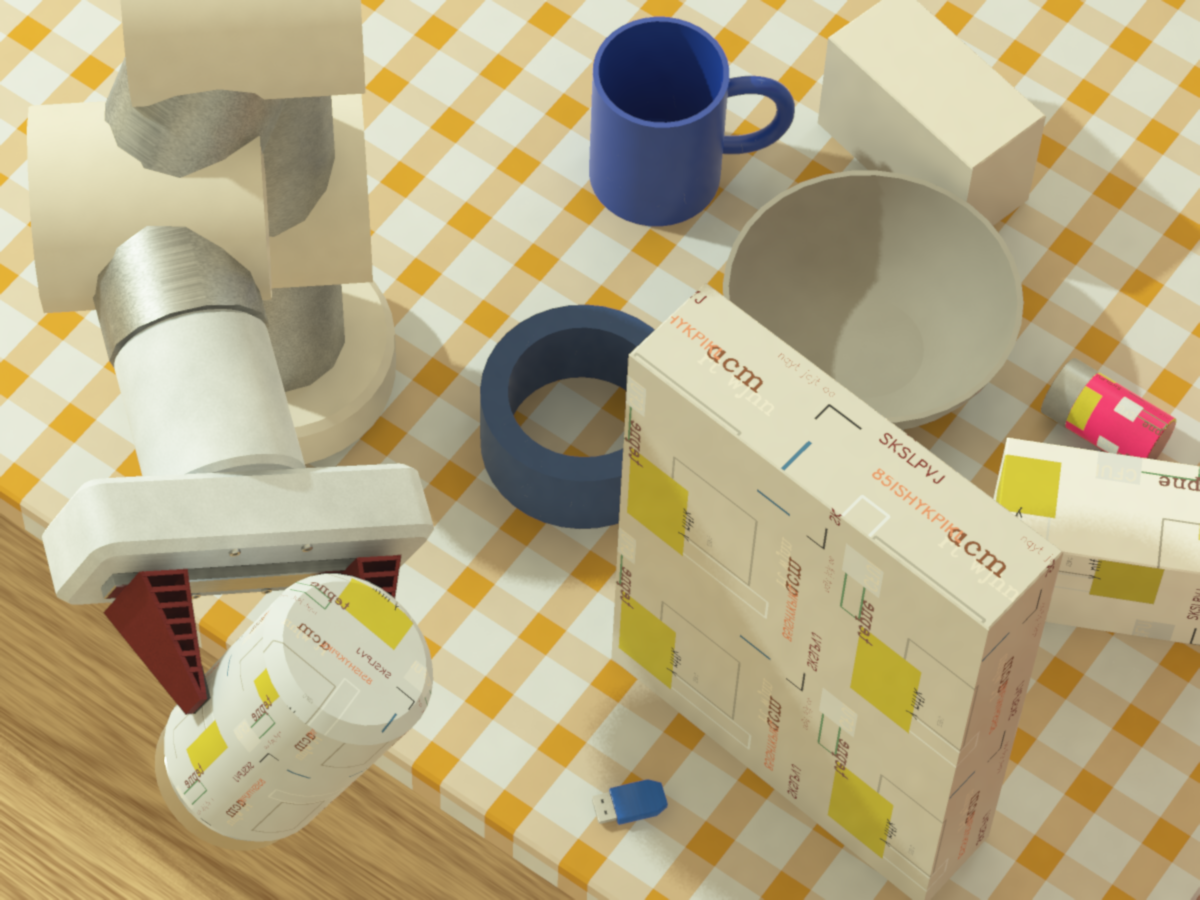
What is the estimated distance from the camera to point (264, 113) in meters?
1.642

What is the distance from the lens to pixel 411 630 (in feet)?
5.135

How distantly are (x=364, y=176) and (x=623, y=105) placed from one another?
27.8 centimetres

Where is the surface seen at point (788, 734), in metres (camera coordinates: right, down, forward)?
(0.089, 0.134, 1.808)

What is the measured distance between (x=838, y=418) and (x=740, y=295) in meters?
0.334

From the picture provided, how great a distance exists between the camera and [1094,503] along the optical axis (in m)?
1.869

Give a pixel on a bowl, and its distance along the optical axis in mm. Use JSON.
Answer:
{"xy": [882, 289], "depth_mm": 2008}

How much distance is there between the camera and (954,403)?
6.285 feet

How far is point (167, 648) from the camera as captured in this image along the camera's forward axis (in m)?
1.574

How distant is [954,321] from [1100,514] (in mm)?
170

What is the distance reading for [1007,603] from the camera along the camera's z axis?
1.597m

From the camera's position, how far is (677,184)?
2.000 meters

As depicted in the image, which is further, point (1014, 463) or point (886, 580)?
point (1014, 463)

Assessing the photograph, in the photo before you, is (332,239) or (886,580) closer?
(886,580)

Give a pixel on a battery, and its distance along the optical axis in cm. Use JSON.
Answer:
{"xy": [1107, 413], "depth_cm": 194.2}

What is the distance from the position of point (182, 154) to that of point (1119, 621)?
552mm

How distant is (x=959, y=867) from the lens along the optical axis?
6.051ft

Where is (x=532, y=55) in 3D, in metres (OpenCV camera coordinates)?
(-0.037, -0.214, 2.086)

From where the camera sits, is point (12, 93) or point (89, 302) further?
point (12, 93)
